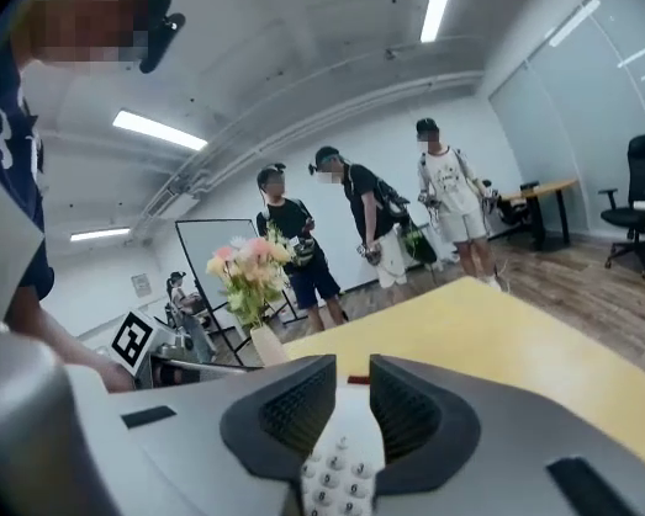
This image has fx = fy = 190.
- How far into the scene is the surface at (357, 306), counting from the camera?
- 2.67 metres
- What's the distance from my viewpoint to the surface at (497, 256)?
- 1.96 metres
- The surface at (206, 287) vs the surface at (239, 232): is the first one farther from the camera? Write 1 for yes and 0 for no.
- 0
- Depth to the surface at (185, 228), please.
- 1.73 metres
- For this image, determine the depth of the surface at (360, 221).
- 1.45 metres
- Is the separation between the surface at (194, 185) and the camera under 1.7 metres? Write 1 for yes and 0 for no.
- 0
